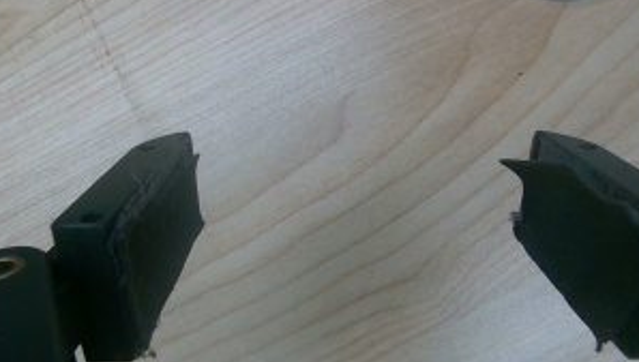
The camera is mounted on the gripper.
(1) depth of pixel (483, 313)
Tell me briefly.
Solution: Depth: 15.3 cm.
(2) Work out how far pixel (249, 195) is from pixel (483, 313). Tell me briefly.
Solution: approx 8.8 cm
(3) how far away is pixel (191, 305) from pixel (159, 328)
Tell me briefly.
Solution: Somewhere around 1.3 cm.
(4) Let me know the depth of pixel (397, 279). Tell me briefly.
Solution: 15.7 cm.
